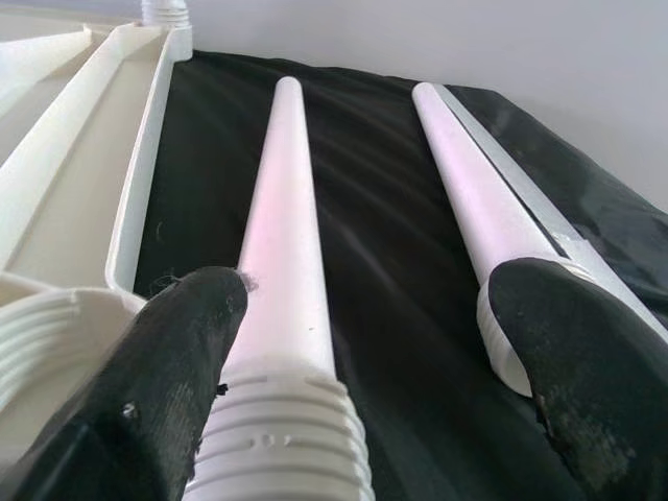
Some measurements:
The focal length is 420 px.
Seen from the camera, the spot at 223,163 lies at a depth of 30.0 centimeters.
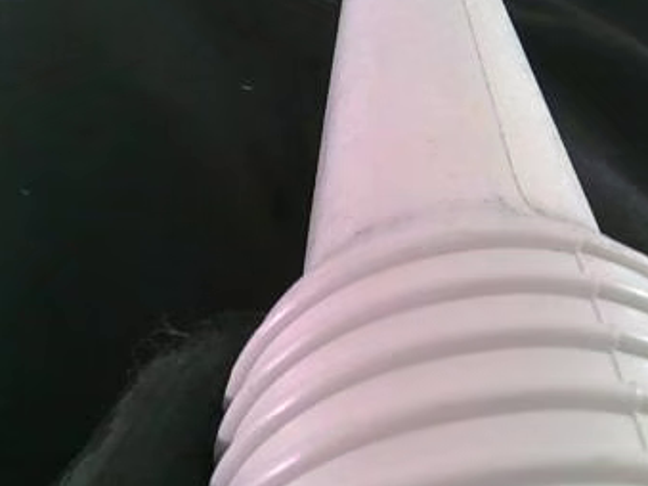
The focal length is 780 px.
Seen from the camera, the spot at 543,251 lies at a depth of 6.4 centimeters.
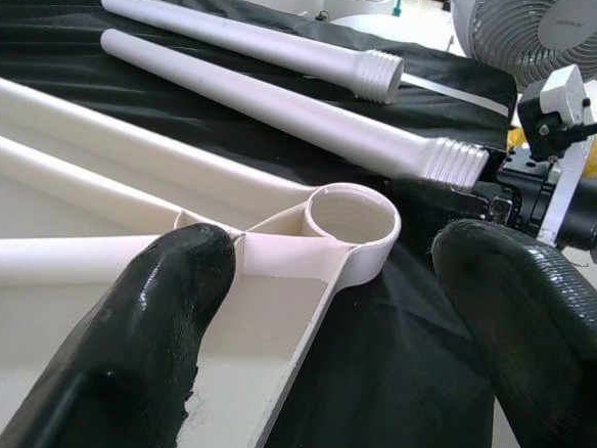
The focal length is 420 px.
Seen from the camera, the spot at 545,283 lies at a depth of 6.5 centimeters.
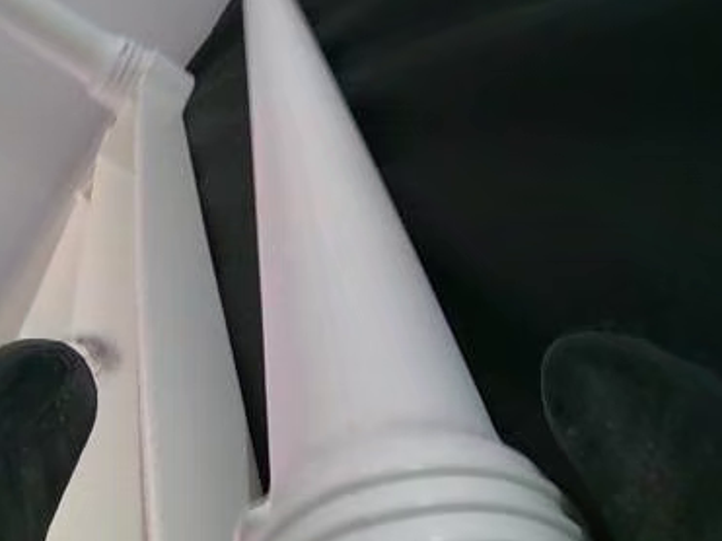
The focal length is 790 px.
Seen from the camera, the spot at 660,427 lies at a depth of 8.5 centimeters.
